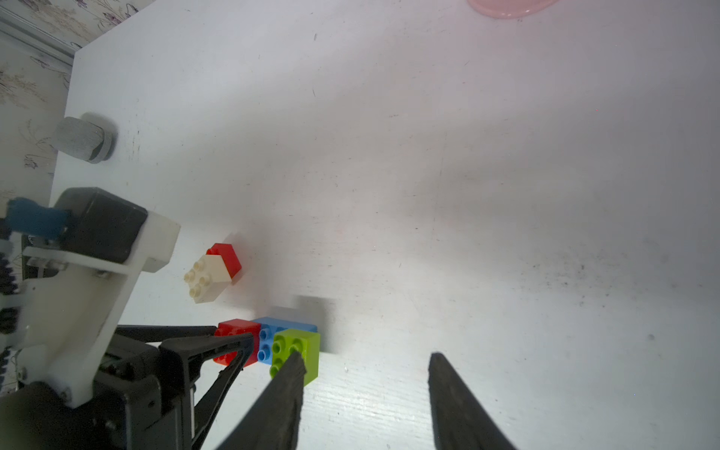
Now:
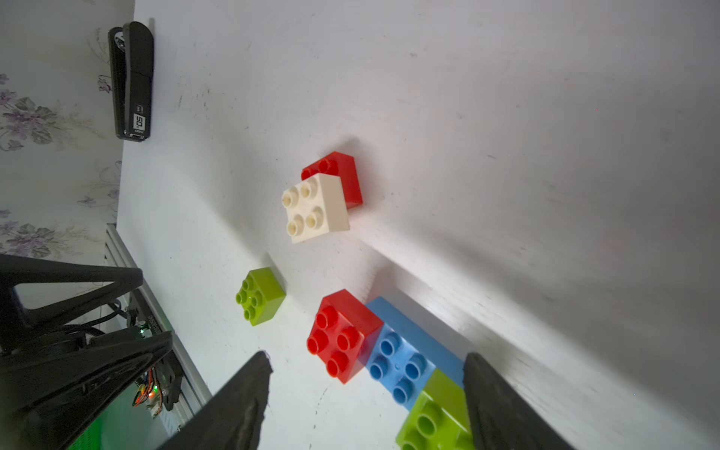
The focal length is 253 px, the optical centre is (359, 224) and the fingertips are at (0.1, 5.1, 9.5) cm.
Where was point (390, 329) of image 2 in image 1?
[264, 324]
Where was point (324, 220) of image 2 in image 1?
[207, 284]
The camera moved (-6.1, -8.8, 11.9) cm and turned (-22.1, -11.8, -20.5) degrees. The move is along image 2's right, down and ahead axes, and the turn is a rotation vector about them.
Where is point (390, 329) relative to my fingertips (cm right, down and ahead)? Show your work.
Same point in image 1: (264, 324)
Lens distortion: small
With the camera's turn undone = (264, 324) rotated by (22.1, 11.8, 20.5) degrees = (313, 195)
Disparity in y = 195 - 329 = -134 px
Pixels from centre = 195 - 224 = -29 px
Depth = (focal length * move down - pixels from centre * move ahead) / disparity = (253 * (-8.8) - (-29) * 11.9) / (-134) = (-2226.4 - (-345.1)) / (-134) = -1881.3 / (-134) = 14.0 cm
Right of the camera: about 1.7 cm
Down from the camera: about 5.4 cm
Offset = (right, down, depth) - fingertips = (1.7, 5.4, 14.0) - (0.1, 5.1, 9.5) = (1.6, 0.3, 4.5) cm
Between the fingers? no
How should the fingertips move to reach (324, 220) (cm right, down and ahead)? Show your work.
Same point in image 1: (207, 284)
Lens distortion: small, but non-square pixels can throw off triangulation
Depth by eye: about 13.6 cm
Right of the camera = (x - centre x) * depth / focal length = (324 - 359) * 13.6 / 253 = -1.9 cm
Down from the camera = (y - centre y) * depth / focal length = (220 - 224) * 13.6 / 253 = -0.2 cm
Offset = (right, down, depth) - fingertips = (-1.9, -0.2, 13.6) - (0.1, 5.1, 9.5) = (-2.0, -5.3, 4.1) cm
Between the fingers? no
